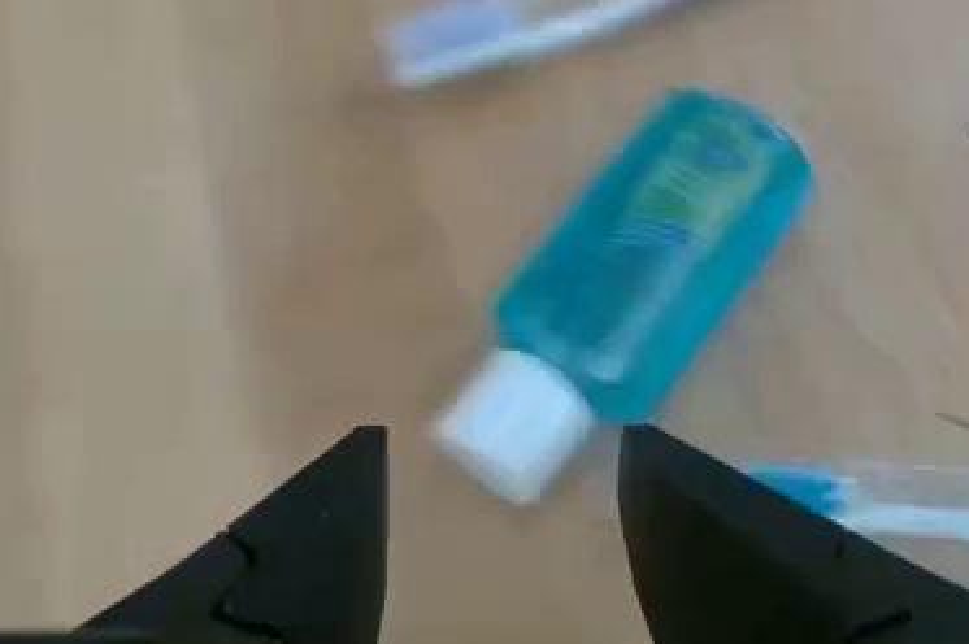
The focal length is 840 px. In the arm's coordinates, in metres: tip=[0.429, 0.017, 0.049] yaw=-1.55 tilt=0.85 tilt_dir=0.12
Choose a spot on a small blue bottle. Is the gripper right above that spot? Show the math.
Small blue bottle: pixel (650, 258)
Spot straight below the gripper: (511, 543)
Offset right in the picture ≈ 0.029 m
Offset up in the picture ≈ 0.046 m
Picture right, in the arm's axes = (cos(yaw), sin(yaw)) = (cos(-1.55), sin(-1.55)) = (0.021, -1.000)
Picture up, in the arm's axes = (-sin(yaw), cos(yaw)) = (1.000, 0.021)
Move = offset right · picture right + offset up · picture up = 0.029 · (0.021, -1.000) + 0.046 · (1.000, 0.021) = (0.047, -0.028) m
Target = tip + move = (0.429, 0.017) + (0.047, -0.028) = (0.476, -0.011) m
Length of the move = √(0.047² + (-0.028)²) = 0.055 m
Lined up (within 0.02 m)? 0.055 ≥ 0.02, so no
